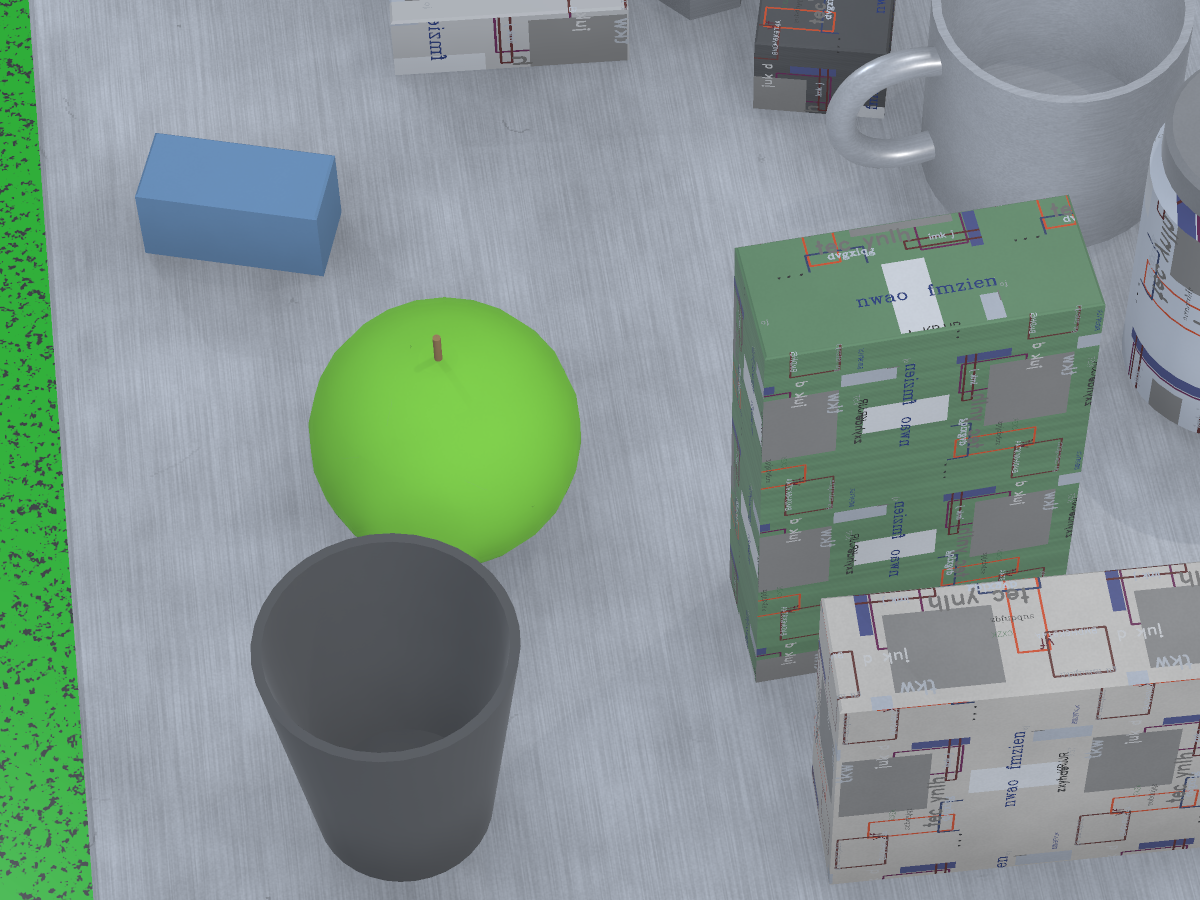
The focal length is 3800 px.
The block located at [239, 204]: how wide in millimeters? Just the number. 40
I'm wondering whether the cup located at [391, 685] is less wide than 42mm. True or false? False.
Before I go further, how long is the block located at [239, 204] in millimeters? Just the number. 67
